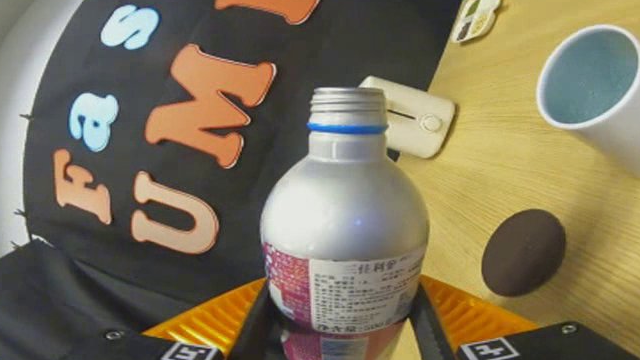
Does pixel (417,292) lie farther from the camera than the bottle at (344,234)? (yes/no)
yes
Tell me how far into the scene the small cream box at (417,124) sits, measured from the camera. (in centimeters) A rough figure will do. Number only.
49
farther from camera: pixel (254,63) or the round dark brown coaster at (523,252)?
pixel (254,63)
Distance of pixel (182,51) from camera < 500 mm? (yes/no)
no
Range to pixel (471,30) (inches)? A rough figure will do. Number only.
19
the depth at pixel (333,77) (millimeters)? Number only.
766
